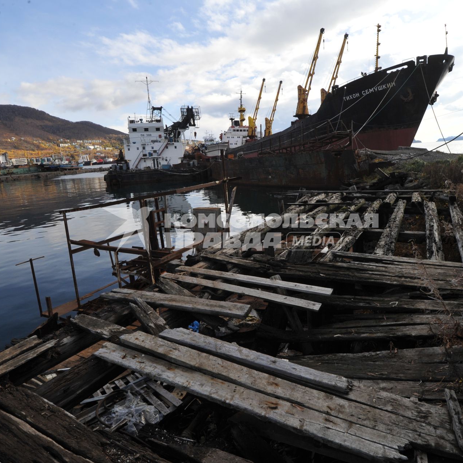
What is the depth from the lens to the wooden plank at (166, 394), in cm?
293.9
